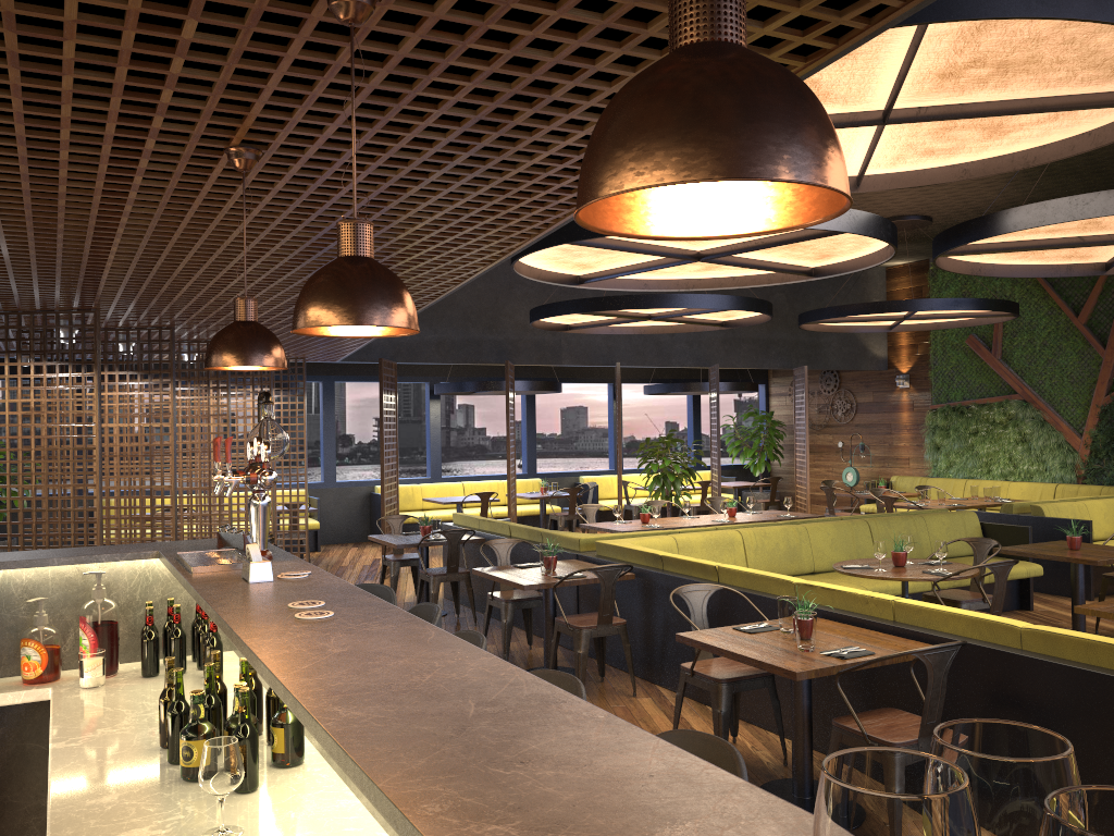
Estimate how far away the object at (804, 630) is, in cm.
453.0
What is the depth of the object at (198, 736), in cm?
250.3
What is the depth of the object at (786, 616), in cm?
491.7
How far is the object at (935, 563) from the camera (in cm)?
719.4
